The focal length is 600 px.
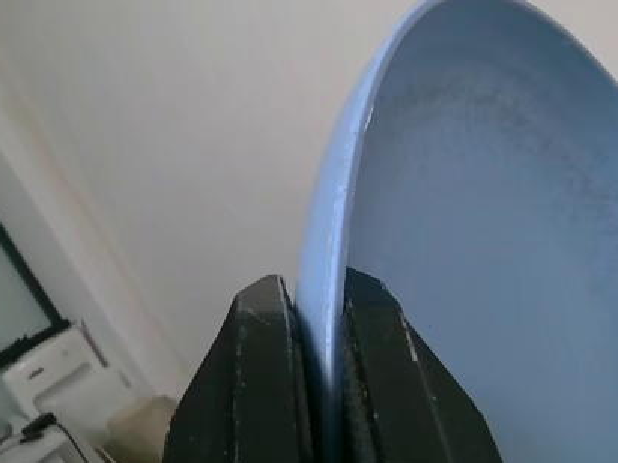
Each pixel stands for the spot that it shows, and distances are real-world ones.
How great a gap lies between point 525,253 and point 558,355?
3.0 centimetres

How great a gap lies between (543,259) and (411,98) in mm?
71

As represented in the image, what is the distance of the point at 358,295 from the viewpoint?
0.079m

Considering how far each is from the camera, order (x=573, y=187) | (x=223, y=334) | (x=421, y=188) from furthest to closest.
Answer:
(x=573, y=187) → (x=421, y=188) → (x=223, y=334)

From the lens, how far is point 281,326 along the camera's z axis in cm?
7.2

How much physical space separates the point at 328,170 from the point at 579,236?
13.1 cm

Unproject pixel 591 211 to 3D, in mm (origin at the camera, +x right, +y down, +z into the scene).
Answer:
(88, -6, 197)

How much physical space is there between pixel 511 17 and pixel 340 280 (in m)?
0.110

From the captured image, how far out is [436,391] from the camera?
0.068 meters

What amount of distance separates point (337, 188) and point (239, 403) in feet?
0.109

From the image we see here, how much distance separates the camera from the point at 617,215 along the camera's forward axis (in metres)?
0.203

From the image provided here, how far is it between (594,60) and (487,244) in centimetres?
7.5

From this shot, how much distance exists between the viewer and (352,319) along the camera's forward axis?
7.4 centimetres

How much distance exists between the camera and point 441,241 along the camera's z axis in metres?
0.142

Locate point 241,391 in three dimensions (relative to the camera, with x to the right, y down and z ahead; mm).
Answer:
(-7, 17, 63)

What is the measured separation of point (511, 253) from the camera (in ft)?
0.544

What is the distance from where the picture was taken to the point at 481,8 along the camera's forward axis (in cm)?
14.5

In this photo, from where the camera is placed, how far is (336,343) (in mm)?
73

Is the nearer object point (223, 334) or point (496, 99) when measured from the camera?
point (223, 334)

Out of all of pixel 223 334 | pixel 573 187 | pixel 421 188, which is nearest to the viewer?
pixel 223 334

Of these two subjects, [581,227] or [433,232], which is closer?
[433,232]

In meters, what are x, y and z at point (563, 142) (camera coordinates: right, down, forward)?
(0.076, -0.027, 0.190)

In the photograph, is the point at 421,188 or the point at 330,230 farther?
the point at 421,188
